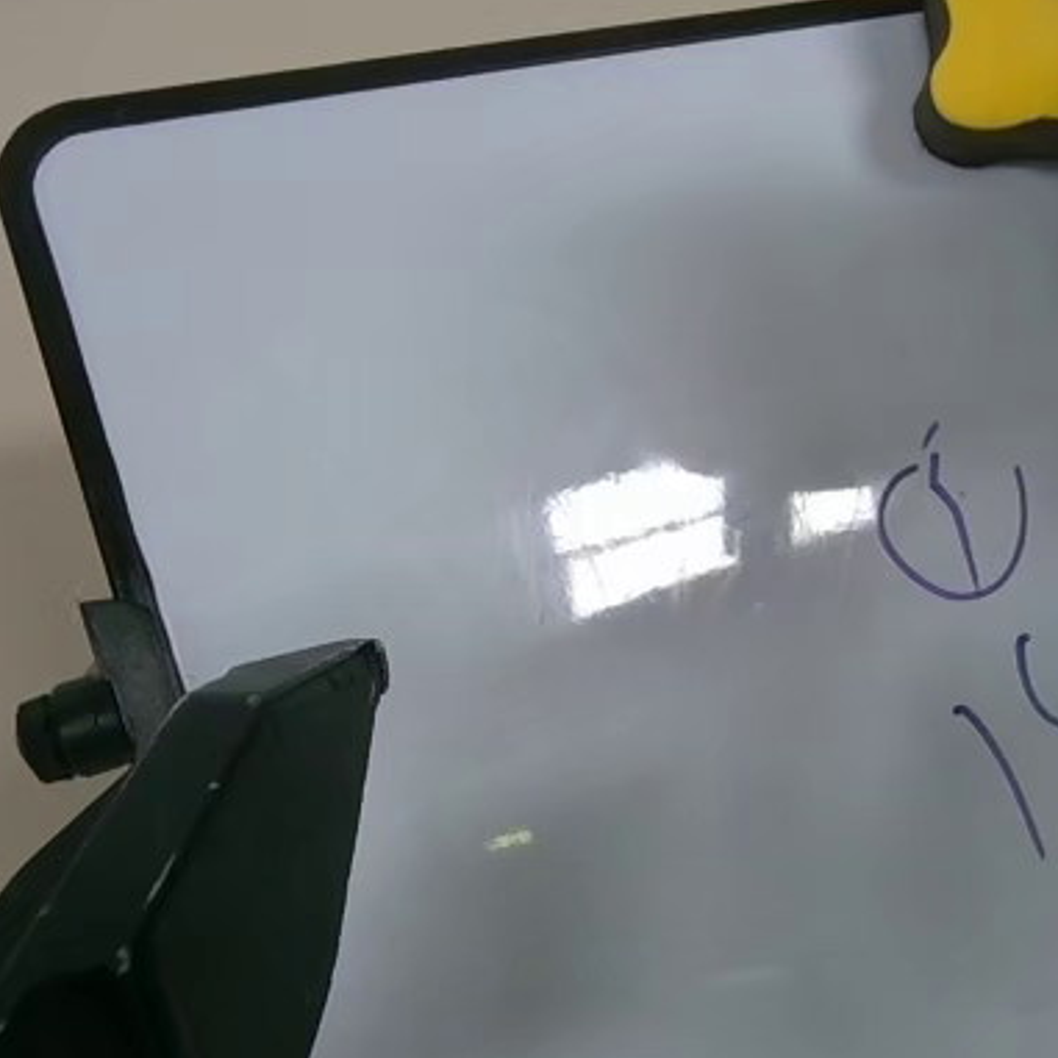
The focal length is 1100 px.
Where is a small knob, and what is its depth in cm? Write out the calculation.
Location: (65, 726)
Edge pixels: (20, 752), (121, 713)
Apparent size = √((121 - 20)² + (752 - 713)²) = 108 px
Physical size ≈ 1.5 cm
Depth = focal length × physical size / apparent size = 1100 × 1.5 / 108 = 15.3 cm
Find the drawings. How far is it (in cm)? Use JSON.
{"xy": [959, 520], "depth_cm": 19.8}
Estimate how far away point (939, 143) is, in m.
0.20
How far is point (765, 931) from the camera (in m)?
0.18
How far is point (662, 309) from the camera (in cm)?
18.1
